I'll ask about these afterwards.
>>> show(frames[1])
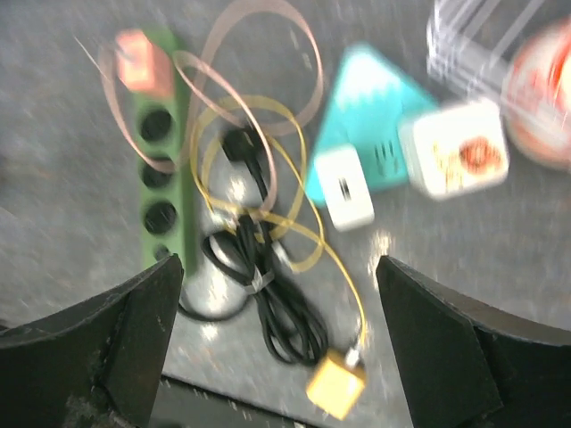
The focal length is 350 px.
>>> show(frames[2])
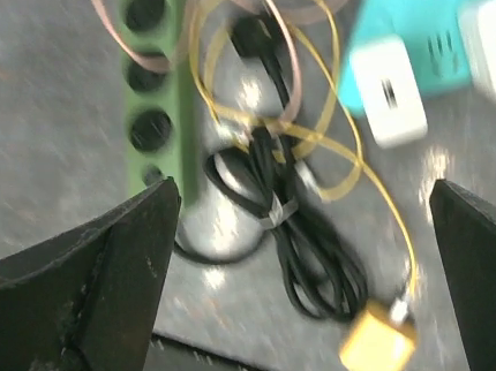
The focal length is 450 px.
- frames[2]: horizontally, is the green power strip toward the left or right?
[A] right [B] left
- [B] left
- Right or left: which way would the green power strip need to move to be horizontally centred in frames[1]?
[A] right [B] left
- [A] right
